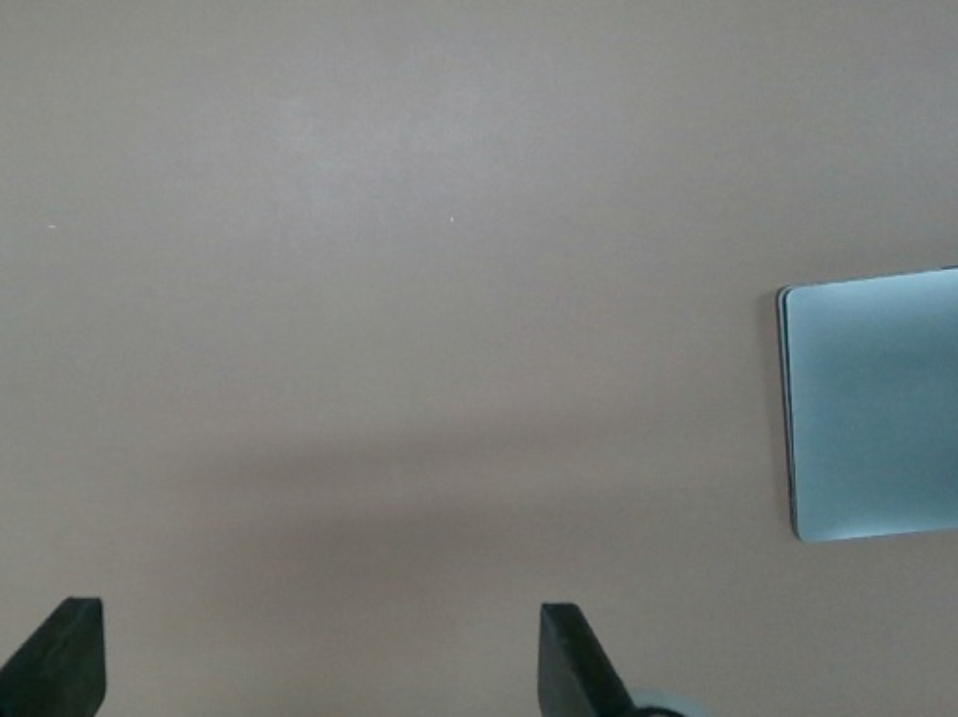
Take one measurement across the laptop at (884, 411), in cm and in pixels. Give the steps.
Actual size ≈ 20.7 cm
Endpoints: (875, 278), (894, 532)
Apparent size = √((894 - 875)² + (532 - 278)²) = 255 px
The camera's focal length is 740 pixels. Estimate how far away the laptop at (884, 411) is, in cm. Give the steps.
Distance from the camera = focal length · actual size / apparent size = 740 · 20.7 / 255 = 60.1 cm
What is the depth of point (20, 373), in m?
0.621
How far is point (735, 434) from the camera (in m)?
0.598
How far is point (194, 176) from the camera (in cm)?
59.9
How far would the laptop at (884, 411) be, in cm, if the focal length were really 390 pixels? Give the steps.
Distance from the camera = focal length · actual size / apparent size = 390 · 20.7 / 255 = 31.7 cm
